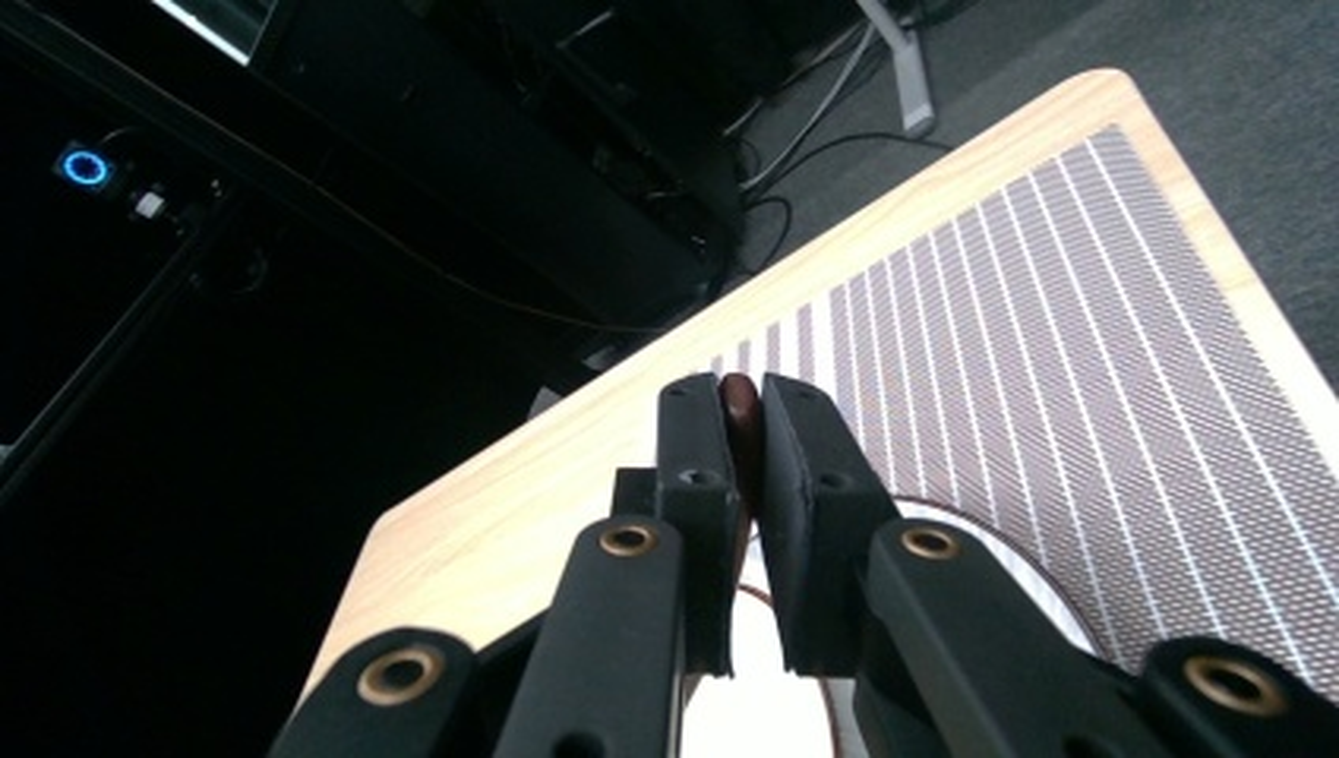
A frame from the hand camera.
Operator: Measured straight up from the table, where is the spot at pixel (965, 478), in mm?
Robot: It's 0 millimetres up.
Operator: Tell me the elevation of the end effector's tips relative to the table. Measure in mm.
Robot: The drop is 160 millimetres.
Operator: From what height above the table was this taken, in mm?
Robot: The camera is at 225 millimetres.
